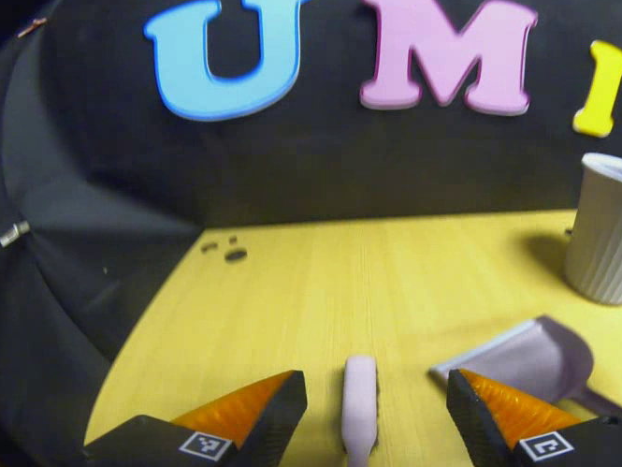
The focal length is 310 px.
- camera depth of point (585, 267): 13 in.
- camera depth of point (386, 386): 12 in.
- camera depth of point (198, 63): 17 in.
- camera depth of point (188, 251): 30 in.
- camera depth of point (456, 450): 8 in.
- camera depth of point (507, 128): 19 in.
